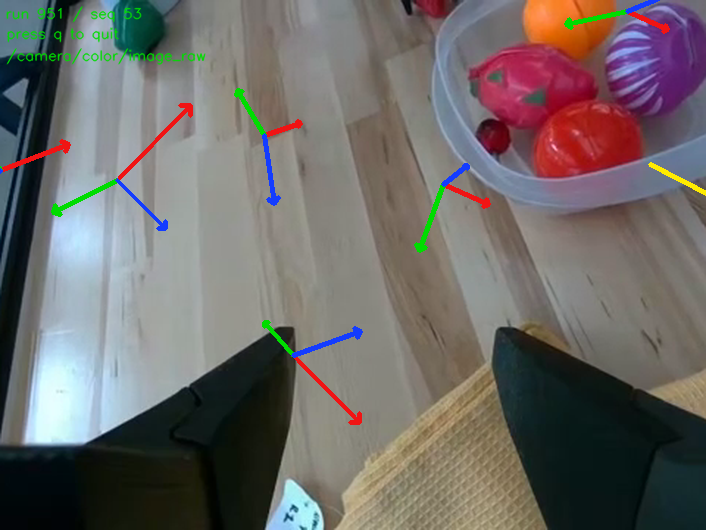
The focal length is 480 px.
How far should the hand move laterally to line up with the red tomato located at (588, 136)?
Right by 0.109 meters.

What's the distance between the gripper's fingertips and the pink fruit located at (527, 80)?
0.227 meters.

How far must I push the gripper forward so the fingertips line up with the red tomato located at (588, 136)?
0.163 meters.

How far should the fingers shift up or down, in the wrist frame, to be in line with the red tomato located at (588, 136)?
Up by 0.036 meters.

